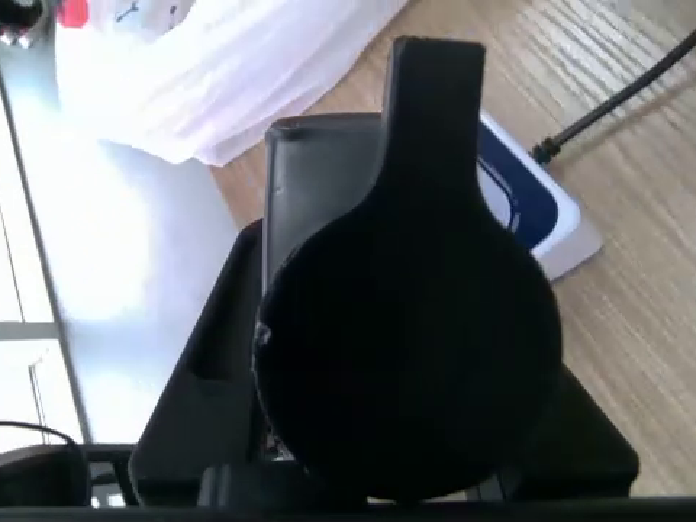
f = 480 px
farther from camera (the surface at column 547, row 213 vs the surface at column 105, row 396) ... The surface at column 105, row 396
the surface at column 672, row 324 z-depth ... 20.2 centimetres
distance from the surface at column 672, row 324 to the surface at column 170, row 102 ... 27.0 centimetres
